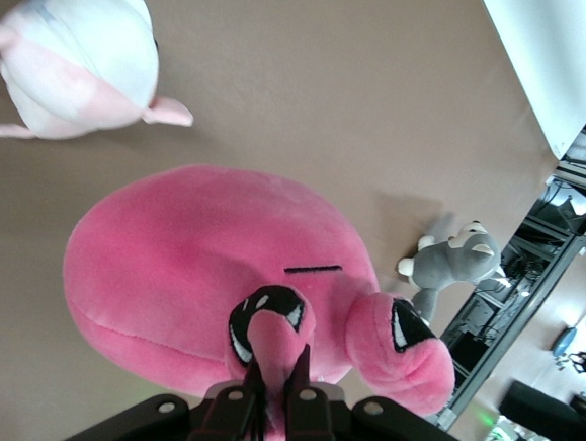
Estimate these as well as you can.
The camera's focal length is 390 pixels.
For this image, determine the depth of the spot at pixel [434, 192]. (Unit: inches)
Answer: around 32.5 inches
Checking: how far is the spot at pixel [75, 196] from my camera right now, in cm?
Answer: around 45.5 centimeters
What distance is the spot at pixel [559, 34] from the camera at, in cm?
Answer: around 83.2 centimeters
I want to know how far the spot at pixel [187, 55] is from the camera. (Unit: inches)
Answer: around 18.0 inches
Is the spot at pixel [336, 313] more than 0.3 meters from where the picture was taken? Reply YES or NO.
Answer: NO
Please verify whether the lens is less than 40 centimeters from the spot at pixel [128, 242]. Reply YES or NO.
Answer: YES
